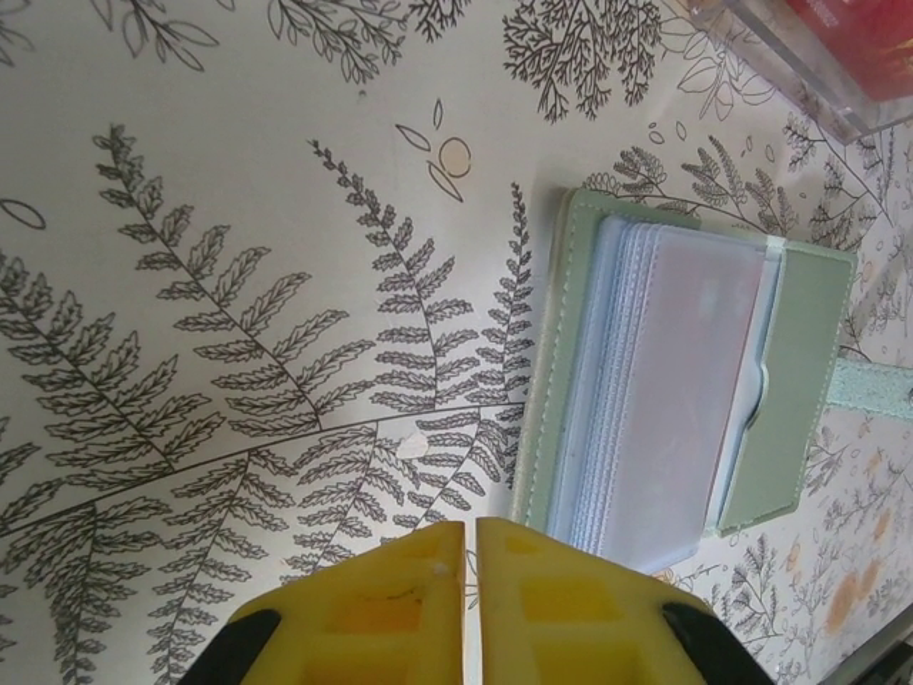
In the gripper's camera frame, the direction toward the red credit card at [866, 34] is up.
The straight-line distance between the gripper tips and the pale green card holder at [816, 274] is 164 millimeters.
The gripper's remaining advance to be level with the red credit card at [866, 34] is 109 millimeters.
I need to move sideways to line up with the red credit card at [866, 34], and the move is 112 millimeters right.
